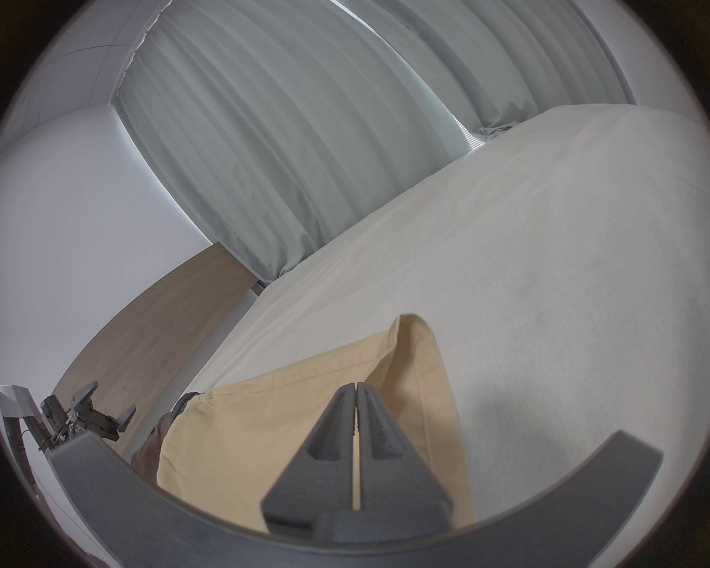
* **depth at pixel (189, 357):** 71.5 centimetres
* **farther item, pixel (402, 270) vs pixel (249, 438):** pixel (402, 270)
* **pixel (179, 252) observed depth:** 92.3 centimetres
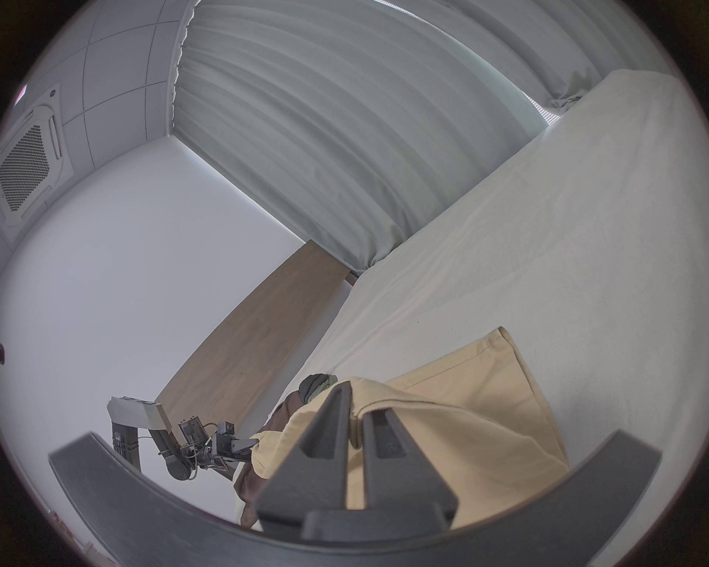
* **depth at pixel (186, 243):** 100.9 centimetres
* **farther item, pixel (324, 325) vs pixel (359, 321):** pixel (324, 325)
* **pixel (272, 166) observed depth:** 111.0 centimetres
